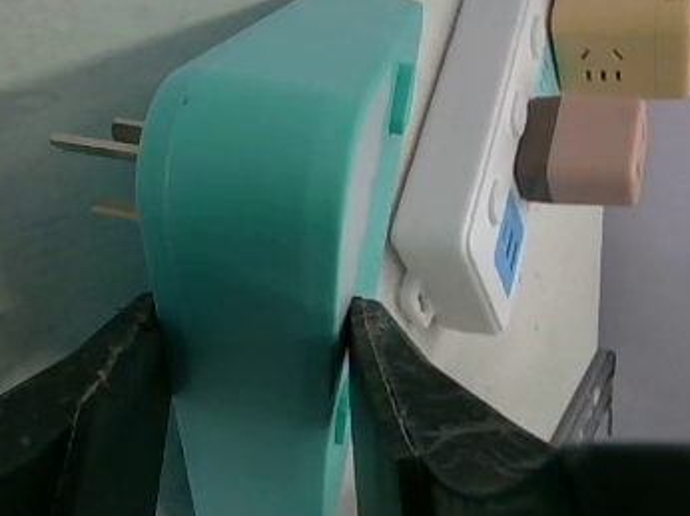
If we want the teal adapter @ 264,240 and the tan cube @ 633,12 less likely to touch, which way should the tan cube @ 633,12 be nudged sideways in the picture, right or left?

Right

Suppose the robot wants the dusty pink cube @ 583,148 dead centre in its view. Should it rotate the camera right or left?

Right

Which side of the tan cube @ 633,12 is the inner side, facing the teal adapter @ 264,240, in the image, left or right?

Left

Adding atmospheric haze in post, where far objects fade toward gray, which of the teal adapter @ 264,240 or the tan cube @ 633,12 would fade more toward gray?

The tan cube

